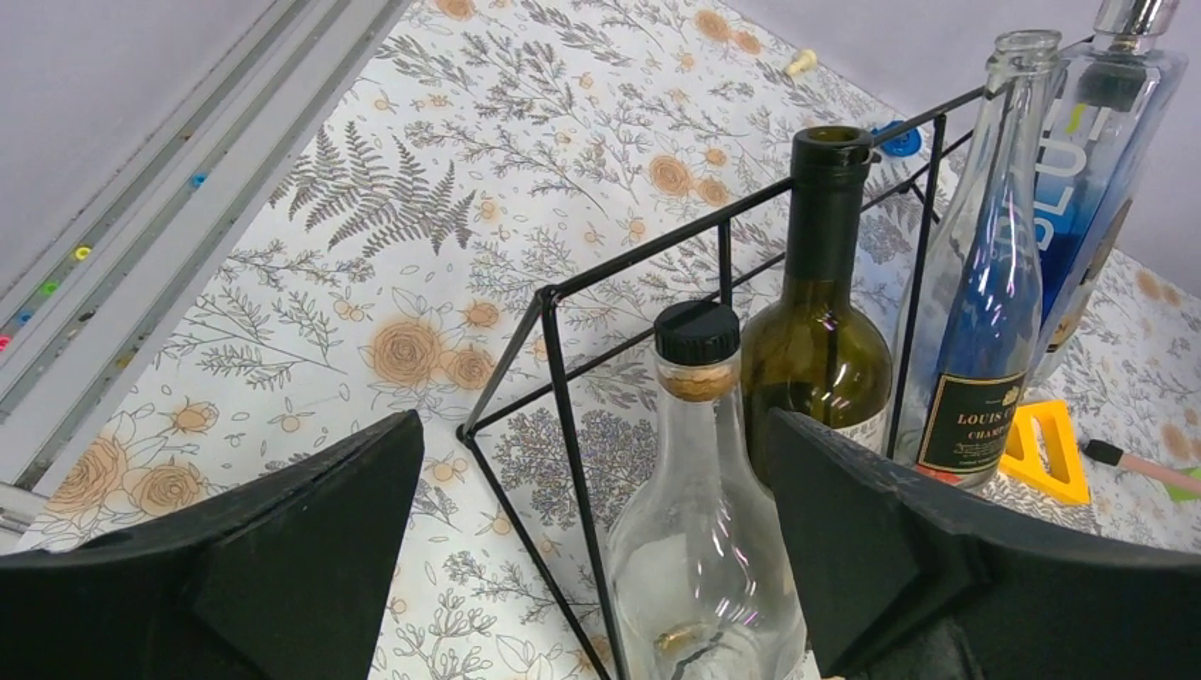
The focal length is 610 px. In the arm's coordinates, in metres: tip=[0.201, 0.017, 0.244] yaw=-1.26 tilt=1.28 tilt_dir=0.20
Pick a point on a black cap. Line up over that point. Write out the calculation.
Black cap: at (694, 325)
Going straight down, the gripper lands at: (455, 522)
Gap right in the picture ≈ 0.042 m
Gap up in the picture ≈ 0.043 m
Picture right, in the arm's axes = (cos(yaw), sin(yaw)) = (cos(-1.26), sin(-1.26)) = (0.306, -0.952)
Picture up, in the arm's axes = (-sin(yaw), cos(yaw)) = (0.952, 0.306)
Move = gap right × picture right + gap up × picture up = 0.042 × (0.306, -0.952) + 0.043 × (0.952, 0.306) = (0.054, -0.027) m
Target = tip + move = (0.201, 0.017) + (0.054, -0.027) = (0.255, -0.010) m
Distance to move = √(0.054² + (-0.027)²) = 0.060 m
Lined up before moving (within 0.02 m)? 0.060 ≥ 0.02, so no
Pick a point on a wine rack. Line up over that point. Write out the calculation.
Wine rack: at (548, 298)
Going straight down, the gripper lands at: (455, 522)
Gap right in the picture ≈ -0.005 m (measured parallel to the ground, though from here the point appears right of the landing spot)
Gap up in the picture ≈ 0.048 m
Picture right, in the arm's axes = (cos(yaw), sin(yaw)) = (cos(-1.26), sin(-1.26)) = (0.306, -0.952)
Picture up, in the arm's axes = (-sin(yaw), cos(yaw)) = (0.952, 0.306)
Move = gap right × picture right + gap up × picture up = -0.005 × (0.306, -0.952) + 0.048 × (0.952, 0.306) = (0.044, 0.019) m
Target = tip + move = (0.201, 0.017) + (0.044, 0.019) = (0.245, 0.036) m
Distance to move = √(0.044² + 0.019²) = 0.048 m
Lined up before moving (within 0.02 m)? 0.048 ≥ 0.02, so no
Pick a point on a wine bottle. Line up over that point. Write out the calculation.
Wine bottle: at (815, 347)
Going straight down, the gripper lands at: (455, 522)
Gap right in the picture ≈ 0.124 m
Gap up in the picture ≈ 0.061 m
Picture right, in the arm's axes = (cos(yaw), sin(yaw)) = (cos(-1.26), sin(-1.26)) = (0.306, -0.952)
Picture up, in the arm's axes = (-sin(yaw), cos(yaw)) = (0.952, 0.306)
Move = gap right × picture right + gap up × picture up = 0.124 × (0.306, -0.952) + 0.061 × (0.952, 0.306) = (0.096, -0.099) m
Target = tip + move = (0.201, 0.017) + (0.096, -0.099) = (0.297, -0.082) m
Distance to move = √(0.096² + (-0.099)²) = 0.138 m
Lined up before moving (within 0.02 m)? 0.138 ≥ 0.02, so no
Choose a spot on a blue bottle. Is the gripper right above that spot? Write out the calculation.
Blue bottle: at (1119, 77)
Going straight down, the gripper lands at: (455, 522)
Gap right in the picture ≈ 0.320 m
Gap up in the picture ≈ 0.238 m
Picture right, in the arm's axes = (cos(yaw), sin(yaw)) = (cos(-1.26), sin(-1.26)) = (0.306, -0.952)
Picture up, in the arm's axes = (-sin(yaw), cos(yaw)) = (0.952, 0.306)
Move = gap right × picture right + gap up × picture up = 0.320 × (0.306, -0.952) + 0.238 × (0.952, 0.306) = (0.324, -0.232) m
Target = tip + move = (0.201, 0.017) + (0.324, -0.232) = (0.525, -0.215) m
Distance to move = √(0.324² + (-0.232)²) = 0.398 m
Lined up (within 0.02 m)? 0.398 ≥ 0.02, so no
